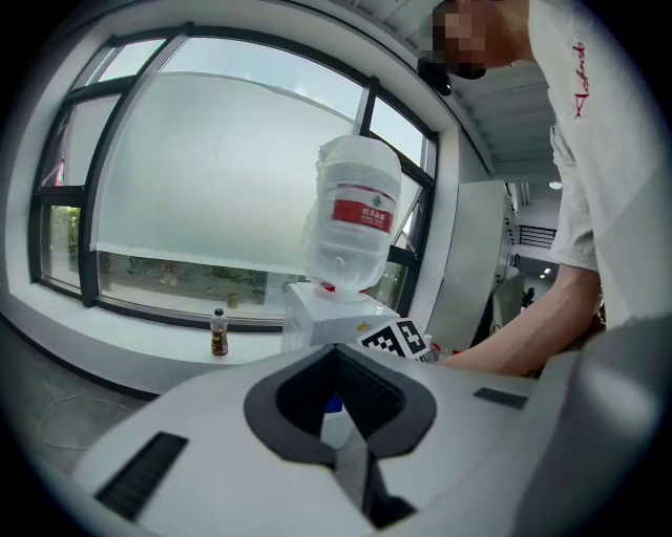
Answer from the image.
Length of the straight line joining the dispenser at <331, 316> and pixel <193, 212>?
Around 95.6 cm.
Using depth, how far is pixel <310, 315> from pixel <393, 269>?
Around 143.4 cm.
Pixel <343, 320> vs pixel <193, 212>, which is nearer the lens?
Pixel <343, 320>.
